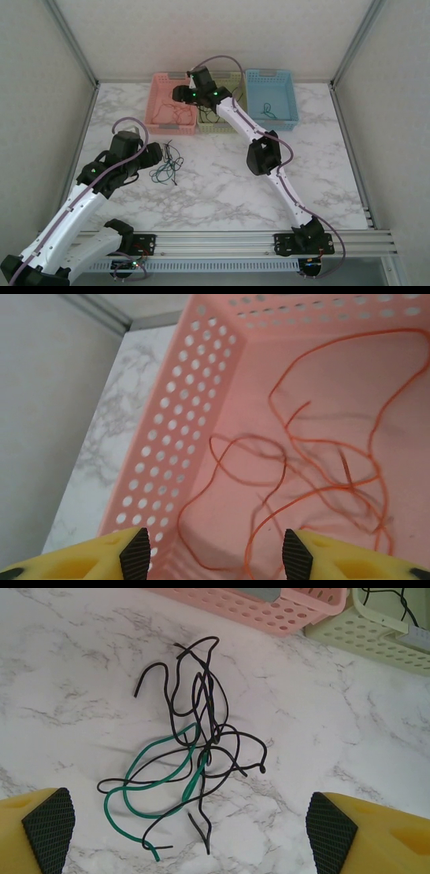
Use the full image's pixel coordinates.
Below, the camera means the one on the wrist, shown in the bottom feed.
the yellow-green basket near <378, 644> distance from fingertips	33.2 centimetres
